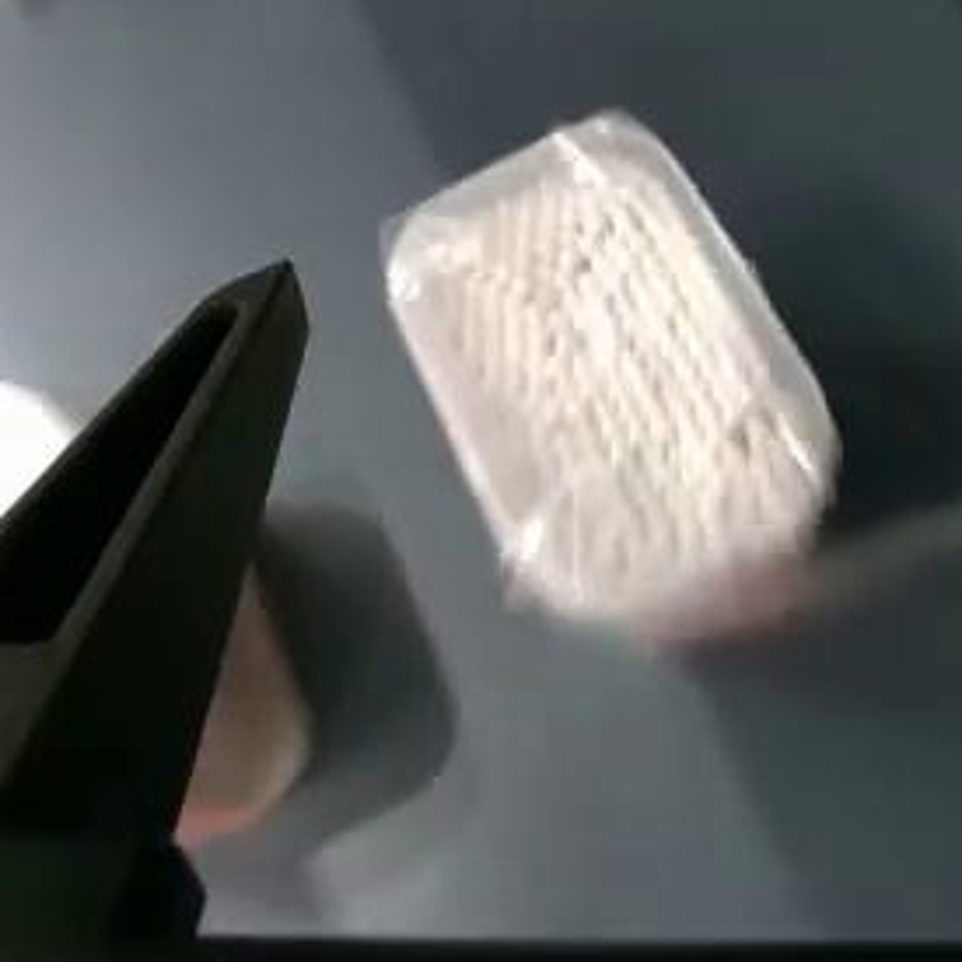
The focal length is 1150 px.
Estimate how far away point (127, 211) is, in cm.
33.0
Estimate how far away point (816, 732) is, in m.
0.26
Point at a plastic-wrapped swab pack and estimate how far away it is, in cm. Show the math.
Pixel: (624, 390)
Endpoints: (461, 458), (777, 318)
Span in the image = sqrt((777 - 461)**2 + (458 - 318)**2) = 346 px
Physical span ~ 6.1 cm
Distance from the camera = focal length * physical span / span in the image = 1150 * 6.1 / 346 = 20.3 cm
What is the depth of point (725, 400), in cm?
20.1
